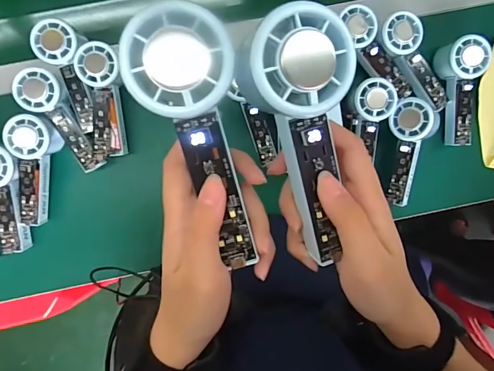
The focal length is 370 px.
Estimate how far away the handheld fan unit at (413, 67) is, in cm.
52.6
